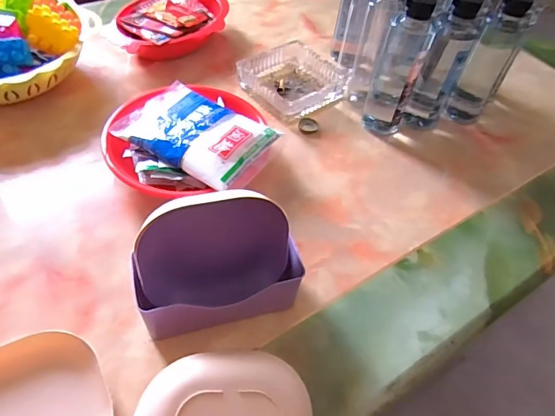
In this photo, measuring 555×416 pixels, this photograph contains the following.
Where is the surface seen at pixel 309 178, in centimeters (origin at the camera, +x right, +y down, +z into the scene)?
(3.9, -3.6, 54.1)

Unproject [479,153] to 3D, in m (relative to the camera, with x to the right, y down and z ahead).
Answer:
(0.274, -0.074, 0.600)

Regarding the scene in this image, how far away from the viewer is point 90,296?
41.4 centimetres

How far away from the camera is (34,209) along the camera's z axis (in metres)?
0.475

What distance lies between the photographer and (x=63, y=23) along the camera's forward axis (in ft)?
1.817

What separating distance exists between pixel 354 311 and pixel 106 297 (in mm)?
241

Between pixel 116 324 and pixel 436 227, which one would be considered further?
pixel 436 227

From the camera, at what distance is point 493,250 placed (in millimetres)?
500

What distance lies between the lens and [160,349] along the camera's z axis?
390 millimetres

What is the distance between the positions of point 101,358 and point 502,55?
57.2cm

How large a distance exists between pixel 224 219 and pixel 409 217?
238mm

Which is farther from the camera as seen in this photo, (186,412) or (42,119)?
(42,119)

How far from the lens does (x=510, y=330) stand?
99.6 centimetres

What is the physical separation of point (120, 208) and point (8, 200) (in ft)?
0.417

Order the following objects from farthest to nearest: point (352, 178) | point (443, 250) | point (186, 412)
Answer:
point (352, 178) > point (443, 250) > point (186, 412)

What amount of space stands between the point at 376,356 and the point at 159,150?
12.22 inches

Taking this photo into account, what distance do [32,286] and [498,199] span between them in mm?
533

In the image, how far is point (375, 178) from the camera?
55.5 centimetres

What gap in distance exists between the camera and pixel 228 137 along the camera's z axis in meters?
0.486

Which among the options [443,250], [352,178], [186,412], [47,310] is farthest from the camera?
[352,178]

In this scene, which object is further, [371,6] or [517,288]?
[371,6]

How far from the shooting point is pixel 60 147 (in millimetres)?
546

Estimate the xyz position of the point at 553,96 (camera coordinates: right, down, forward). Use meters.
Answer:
(0.451, -0.182, 0.725)
